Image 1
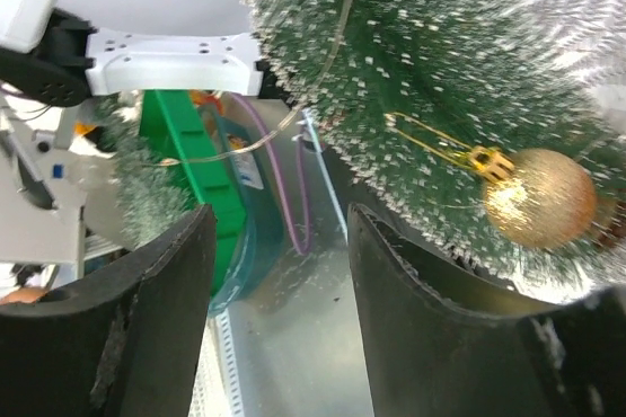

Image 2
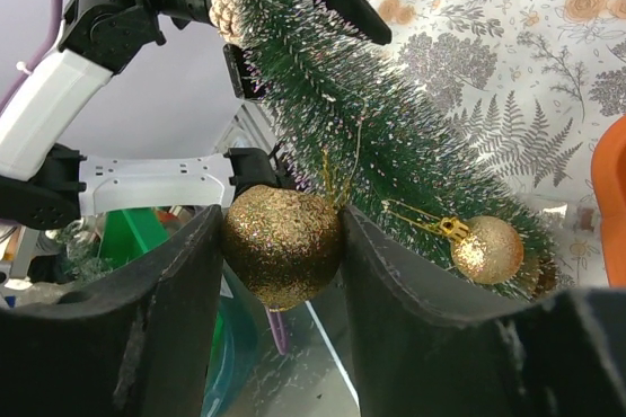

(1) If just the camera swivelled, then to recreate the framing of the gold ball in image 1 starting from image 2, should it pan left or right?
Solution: left
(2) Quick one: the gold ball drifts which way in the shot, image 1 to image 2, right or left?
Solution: left
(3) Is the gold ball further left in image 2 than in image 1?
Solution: yes
